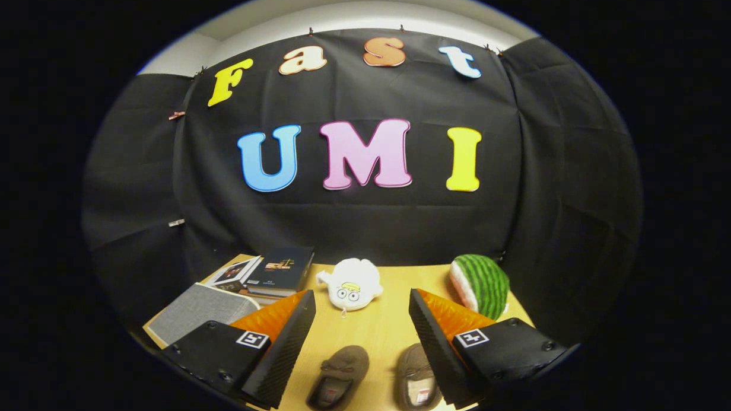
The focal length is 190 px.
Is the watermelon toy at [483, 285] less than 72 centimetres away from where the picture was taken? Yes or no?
Yes.

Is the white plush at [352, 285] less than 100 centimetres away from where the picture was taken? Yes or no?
Yes.

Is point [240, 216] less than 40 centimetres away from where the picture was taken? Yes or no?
No.

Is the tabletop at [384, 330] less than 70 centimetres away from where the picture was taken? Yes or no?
Yes.

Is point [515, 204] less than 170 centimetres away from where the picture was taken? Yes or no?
Yes.

